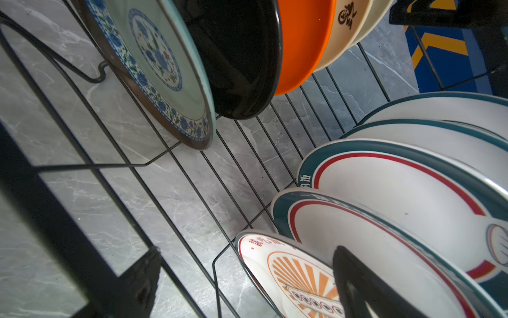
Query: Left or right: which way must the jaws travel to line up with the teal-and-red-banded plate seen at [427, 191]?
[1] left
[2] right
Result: 2
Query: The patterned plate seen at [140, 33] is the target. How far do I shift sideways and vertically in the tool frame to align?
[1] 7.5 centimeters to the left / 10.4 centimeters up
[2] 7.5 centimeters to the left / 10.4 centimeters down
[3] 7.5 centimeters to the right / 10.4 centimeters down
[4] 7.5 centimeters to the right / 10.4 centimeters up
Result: 1
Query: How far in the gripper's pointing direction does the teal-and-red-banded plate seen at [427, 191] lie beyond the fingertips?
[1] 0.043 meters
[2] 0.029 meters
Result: 1
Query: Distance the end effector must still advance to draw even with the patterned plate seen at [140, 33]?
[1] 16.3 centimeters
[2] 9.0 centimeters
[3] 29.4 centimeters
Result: 2
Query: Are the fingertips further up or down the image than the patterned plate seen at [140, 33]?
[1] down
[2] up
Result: 1
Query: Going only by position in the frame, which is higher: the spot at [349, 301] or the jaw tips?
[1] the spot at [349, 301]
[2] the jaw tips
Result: 2
